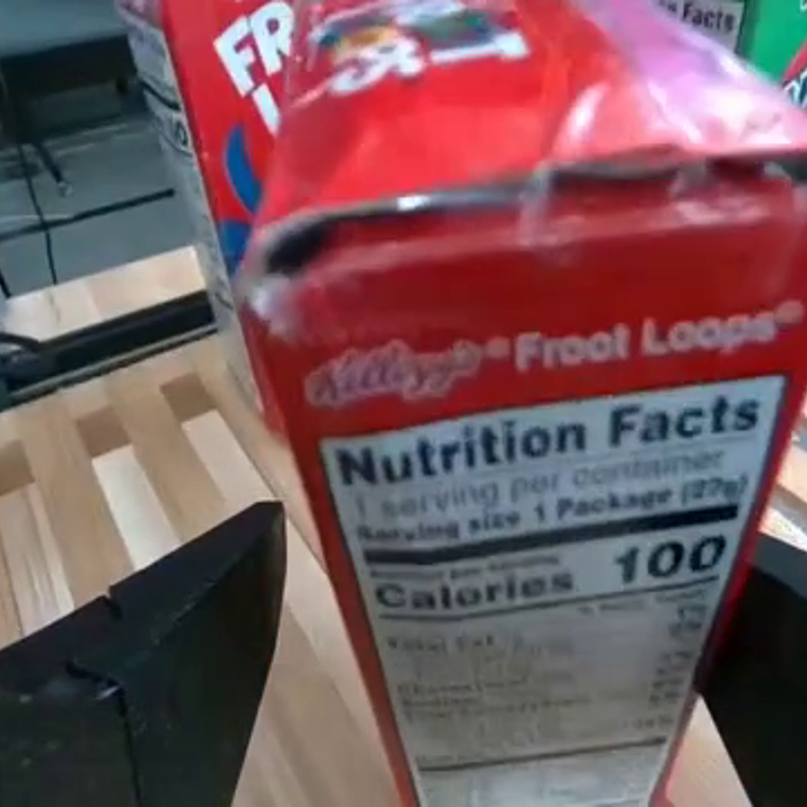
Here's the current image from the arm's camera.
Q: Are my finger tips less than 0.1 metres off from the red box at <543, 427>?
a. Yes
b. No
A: a
